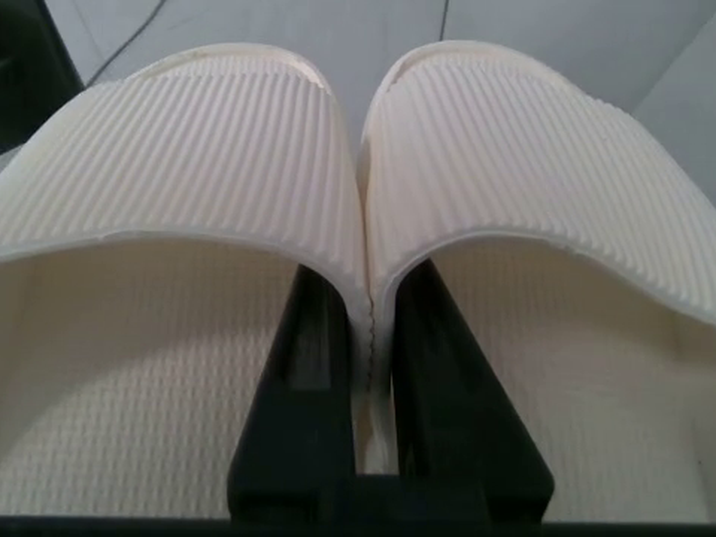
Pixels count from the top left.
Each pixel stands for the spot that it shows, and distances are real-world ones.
Please compute the straight-line distance between the spot at pixel [345, 61] and the spot at pixel [339, 60].

0.4 inches

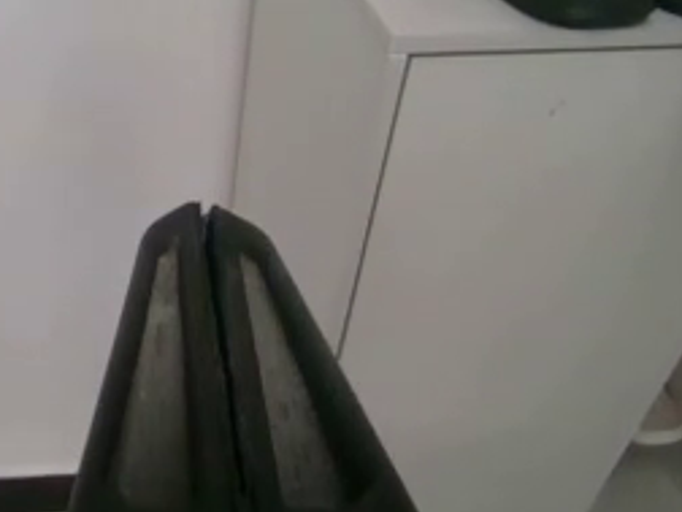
Please compute the straight-line distance between the spot at pixel [415, 88] and the cabinet at pixel [542, 318].

8.5 inches

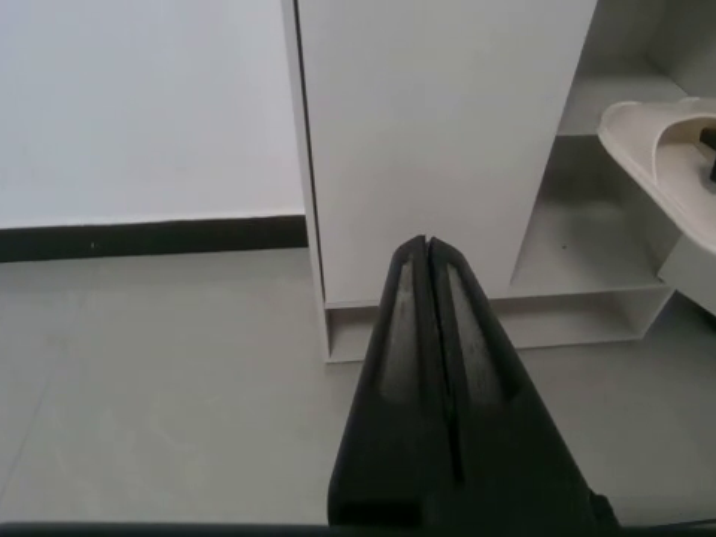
Please compute the straight-line distance between the white slippers at pixel [695, 164] and the spot at pixel [93, 476].

30.9 inches

